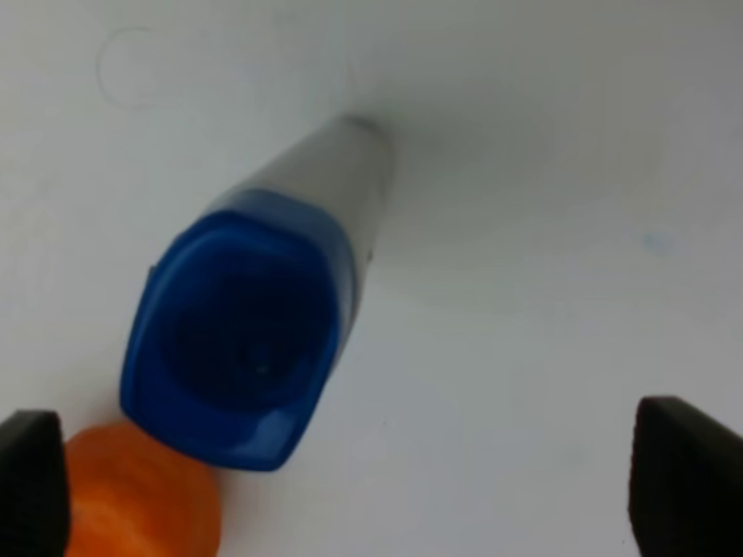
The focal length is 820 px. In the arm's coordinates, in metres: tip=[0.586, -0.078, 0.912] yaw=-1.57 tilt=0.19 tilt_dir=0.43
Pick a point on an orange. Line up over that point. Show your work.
Orange: at (143, 499)
Going straight down, the gripper lands at: (353, 207)
Gap right in the image ≈ -0.068 m
Gap up in the image ≈ -0.091 m
Image right, in the arm's axes = (cos(yaw), sin(yaw)) = (cos(-1.57), sin(-1.57)) = (0.001, -1.000)
Image up, in the arm's axes = (-sin(yaw), cos(yaw)) = (1.000, 0.001)
Move = gap right * image right + gap up * image up = -0.068 * (0.001, -1.000) + (-0.091) * (1.000, 0.001) = (-0.091, 0.068) m
New position = tip + move = (0.586, -0.078) + (-0.091, 0.068) = (0.495, -0.010) m
Length of the move = sqrt((-0.091)^2 + 0.068^2) = 0.114 m
Lined up already (within 0.02 m)? 0.114 >= 0.02, so no
